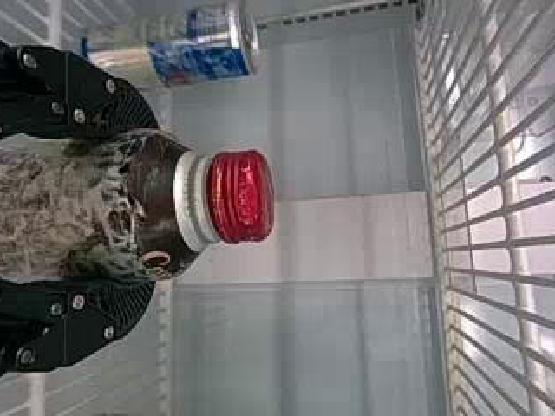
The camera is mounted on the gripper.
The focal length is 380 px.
point <339, 396> depth estimate: 14.8 inches
red-capped bottle pixel: <45, 214>
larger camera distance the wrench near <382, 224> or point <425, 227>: Wrench not visible
